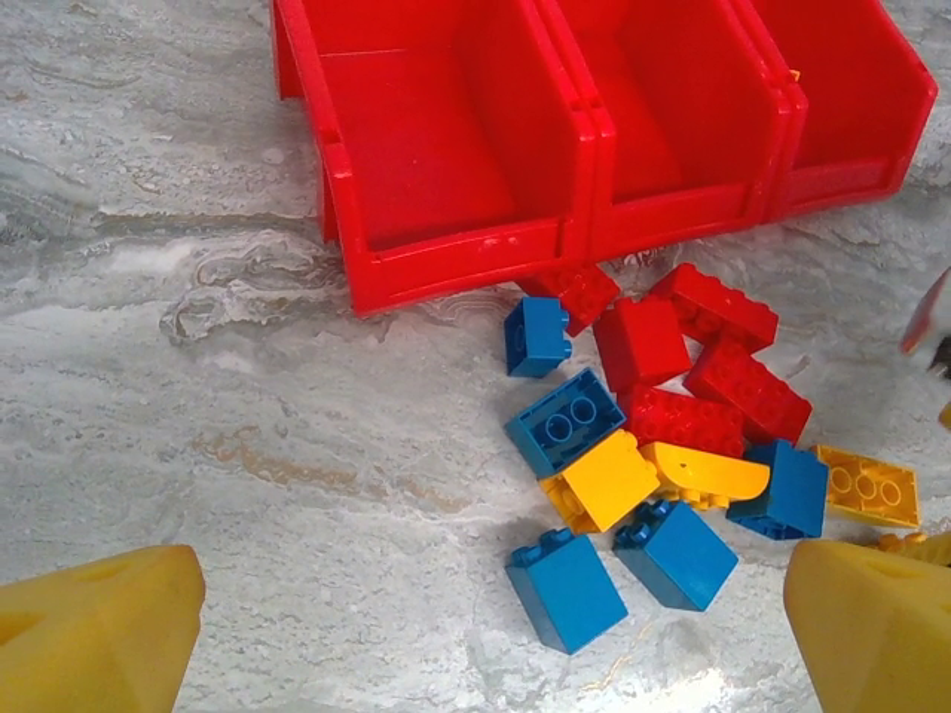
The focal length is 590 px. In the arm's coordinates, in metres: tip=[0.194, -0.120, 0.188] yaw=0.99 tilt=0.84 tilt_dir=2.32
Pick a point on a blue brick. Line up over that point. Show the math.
Blue brick: pixel (565, 590)
Spot straight below the gripper: (384, 576)
Gap right in the image ≈ 0.073 m
Gap up in the image ≈ -0.005 m
Image right, in the arm's axes = (cos(yaw), sin(yaw)) = (cos(0.99), sin(0.99)) = (0.549, 0.836)
Image up, in the arm's axes = (-sin(yaw), cos(yaw)) = (-0.836, 0.549)
Move = gap right × image right + gap up × image up = 0.073 × (0.549, 0.836) + (-0.005) × (-0.836, 0.549) = (0.044, 0.058) m
Goal = tip + move = (0.194, -0.120) + (0.044, 0.058) = (0.238, -0.062) m
Length of the move = √(0.044² + 0.058²) = 0.073 m
Lined up before moving (within 0.02 m)? 0.073 ≥ 0.02, so no
